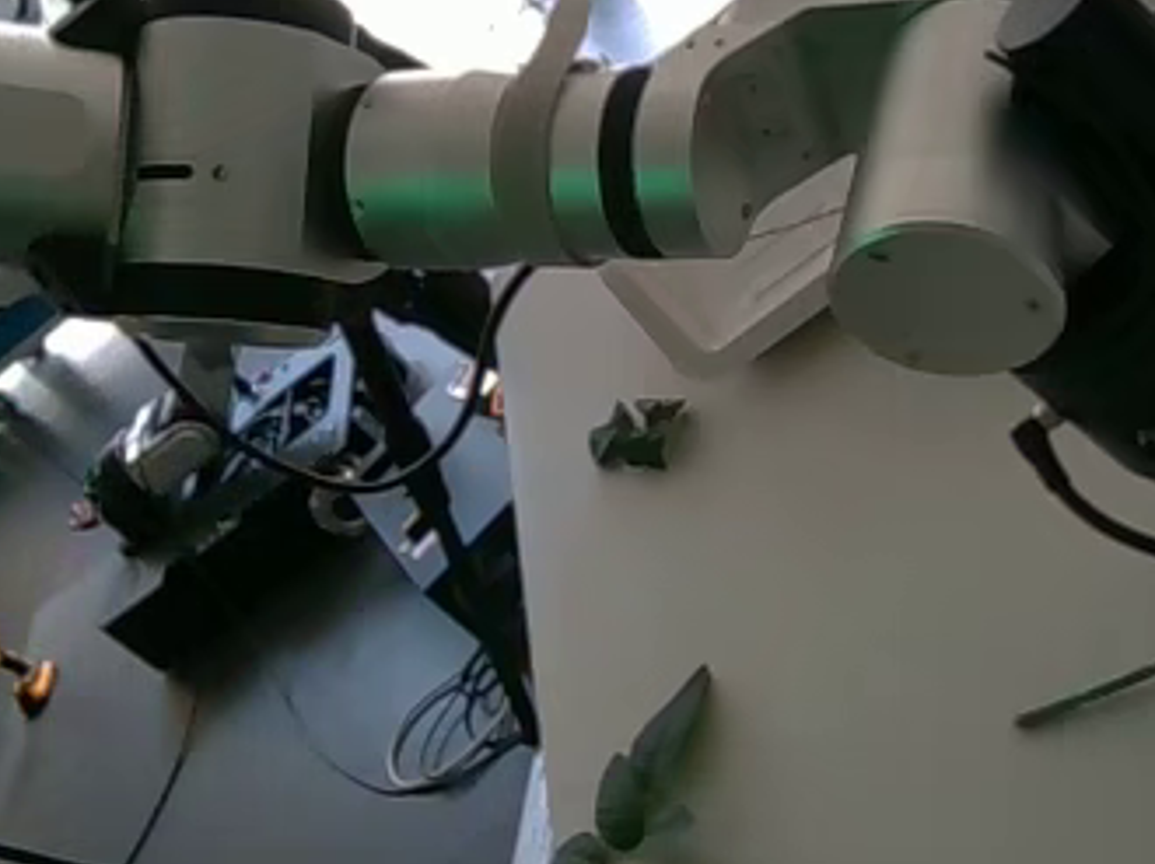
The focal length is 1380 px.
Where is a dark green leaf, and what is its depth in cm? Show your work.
Location: (621, 809)
Edges: (621, 757), (621, 851)
Size in the image = 851 - 757 = 94 px
Actual size ~ 4.5 cm
Distance = focal length * actual size / size in the image = 1380 * 4.5 / 94 = 66.1 cm
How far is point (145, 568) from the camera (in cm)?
272.2
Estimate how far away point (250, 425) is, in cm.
285.2
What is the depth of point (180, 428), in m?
2.741
